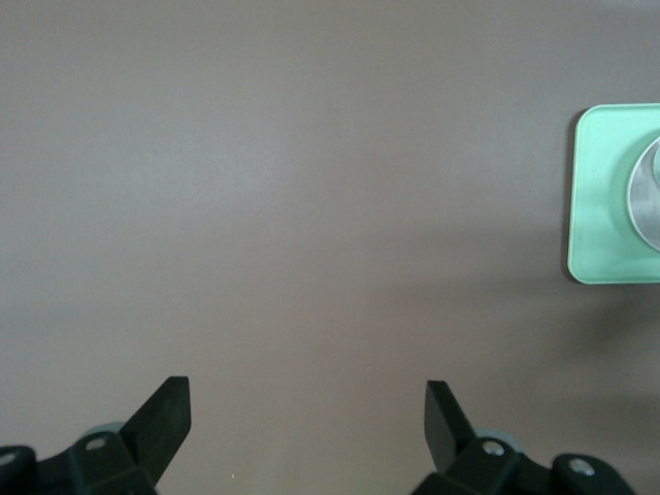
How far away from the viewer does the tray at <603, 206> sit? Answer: 60.0 centimetres
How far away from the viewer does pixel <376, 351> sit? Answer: 64.2 centimetres
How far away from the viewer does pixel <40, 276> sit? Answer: 64.0 centimetres
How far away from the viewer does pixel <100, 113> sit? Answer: 60.3 centimetres
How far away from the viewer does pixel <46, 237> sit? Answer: 63.1 centimetres
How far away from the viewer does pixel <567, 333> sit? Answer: 63.2 centimetres
